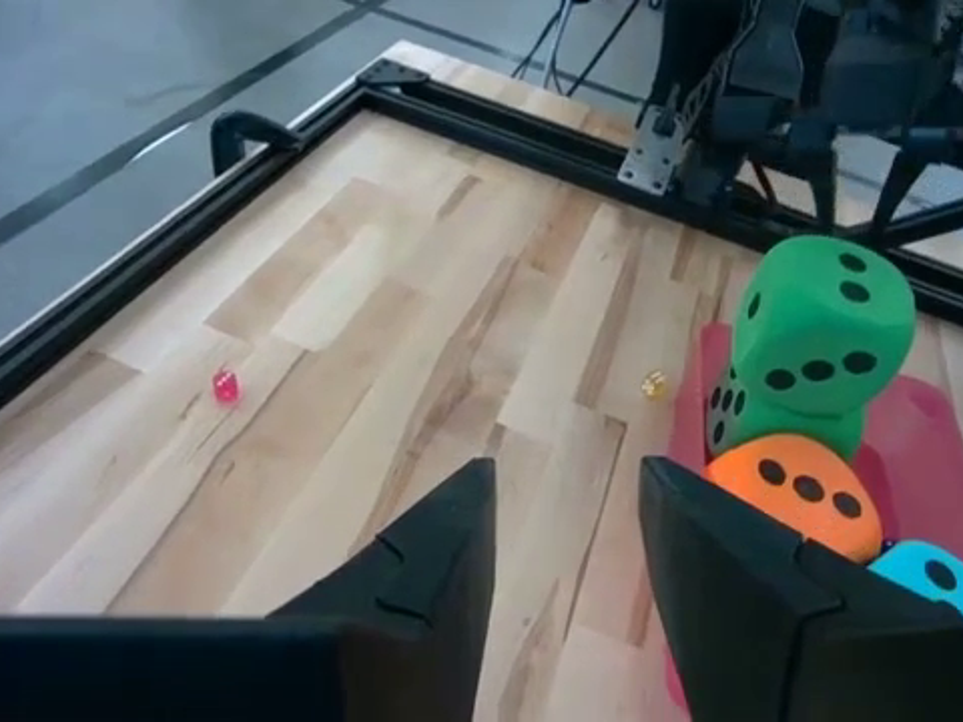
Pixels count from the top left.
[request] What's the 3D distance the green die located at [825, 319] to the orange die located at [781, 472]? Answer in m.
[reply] I'd say 0.089 meters.
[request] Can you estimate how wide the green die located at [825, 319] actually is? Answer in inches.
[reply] It's about 3.5 inches across.
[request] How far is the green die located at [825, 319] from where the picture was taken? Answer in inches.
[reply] Close to 13.3 inches.
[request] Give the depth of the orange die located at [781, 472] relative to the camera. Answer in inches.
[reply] It's 14.3 inches away.
